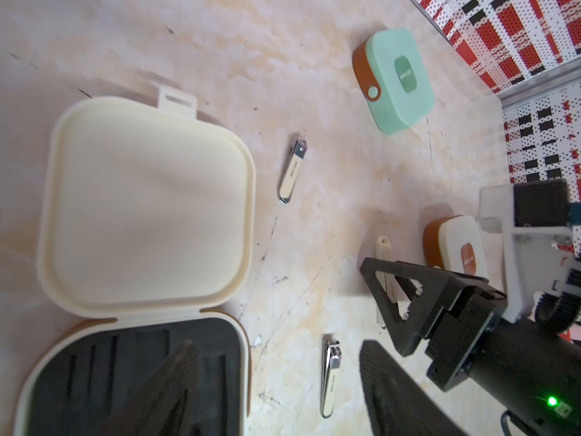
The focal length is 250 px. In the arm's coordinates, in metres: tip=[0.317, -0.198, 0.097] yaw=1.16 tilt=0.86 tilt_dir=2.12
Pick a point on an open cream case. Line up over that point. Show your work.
Open cream case: at (144, 212)
Where the gripper would land: (218, 323)
Error right in the image ≈ -0.045 m
Error up in the image ≈ 0.062 m
Image right, in the arm's axes = (cos(yaw), sin(yaw)) = (cos(1.16), sin(1.16)) = (0.399, 0.917)
Image up, in the arm's axes = (-sin(yaw), cos(yaw)) = (-0.917, 0.399)
Move = error right × image right + error up × image up = -0.045 × (0.399, 0.917) + 0.062 × (-0.917, 0.399) = (-0.075, -0.017) m
Goal = tip + move = (0.317, -0.198) + (-0.075, -0.017) = (0.242, -0.215) m
Length of the move = √((-0.075)² + (-0.017)²) = 0.077 m
Already lined up (within 0.02 m)? 0.077 ≥ 0.02, so no
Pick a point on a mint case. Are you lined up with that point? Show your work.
Mint case: at (397, 79)
Where the gripper would land: (218, 323)
Error right in the image ≈ 0.191 m
Error up in the image ≈ 0.227 m
Image right, in the arm's axes = (cos(yaw), sin(yaw)) = (cos(1.16), sin(1.16)) = (0.399, 0.917)
Image up, in the arm's axes = (-sin(yaw), cos(yaw)) = (-0.917, 0.399)
Move = error right × image right + error up × image up = 0.191 × (0.399, 0.917) + 0.227 × (-0.917, 0.399) = (-0.132, 0.266) m
Goal = tip + move = (0.317, -0.198) + (-0.132, 0.266) = (0.185, 0.068) m
Length of the move = √((-0.132)² + 0.266²) = 0.297 m
Lined up (within 0.02 m)? 0.297 ≥ 0.02, so no
